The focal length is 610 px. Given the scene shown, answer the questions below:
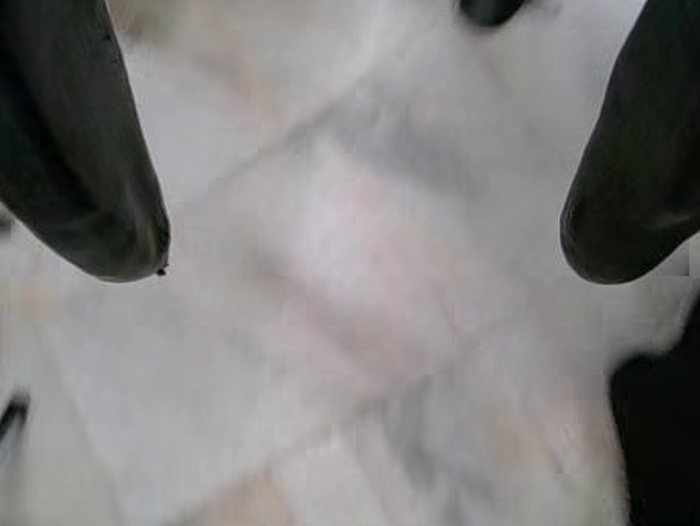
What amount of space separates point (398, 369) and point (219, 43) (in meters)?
0.408

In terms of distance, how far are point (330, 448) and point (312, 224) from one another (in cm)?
27.2

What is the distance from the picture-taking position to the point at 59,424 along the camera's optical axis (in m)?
0.790

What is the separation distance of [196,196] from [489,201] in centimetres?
32.6

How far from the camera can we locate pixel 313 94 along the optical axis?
0.672 m

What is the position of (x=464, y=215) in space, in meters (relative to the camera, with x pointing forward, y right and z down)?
(0.678, 0.125, -0.051)

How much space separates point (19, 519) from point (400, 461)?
53.6 centimetres

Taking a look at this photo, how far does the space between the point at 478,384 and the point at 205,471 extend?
0.360m

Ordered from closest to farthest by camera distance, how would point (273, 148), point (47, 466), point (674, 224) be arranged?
point (674, 224) < point (273, 148) < point (47, 466)

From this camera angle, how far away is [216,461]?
764mm

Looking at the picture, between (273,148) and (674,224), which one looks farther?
(273,148)

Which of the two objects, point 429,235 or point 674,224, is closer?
point 674,224

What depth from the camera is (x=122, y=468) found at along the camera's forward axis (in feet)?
2.579

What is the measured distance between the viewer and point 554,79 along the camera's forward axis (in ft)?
2.097

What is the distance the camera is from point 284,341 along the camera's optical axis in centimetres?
72.9

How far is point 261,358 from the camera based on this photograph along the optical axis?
2.409 feet

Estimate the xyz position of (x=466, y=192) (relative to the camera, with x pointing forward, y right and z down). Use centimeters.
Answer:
(67.3, 12.6, -7.6)

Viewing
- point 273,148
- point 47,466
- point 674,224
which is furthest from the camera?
point 47,466

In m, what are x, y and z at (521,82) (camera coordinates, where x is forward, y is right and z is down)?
(0.644, 0.176, -0.184)

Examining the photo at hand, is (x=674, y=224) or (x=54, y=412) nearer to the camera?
(x=674, y=224)

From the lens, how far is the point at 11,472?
2.673 feet

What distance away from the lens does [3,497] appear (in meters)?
0.823

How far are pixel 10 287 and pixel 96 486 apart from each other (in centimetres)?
28.0
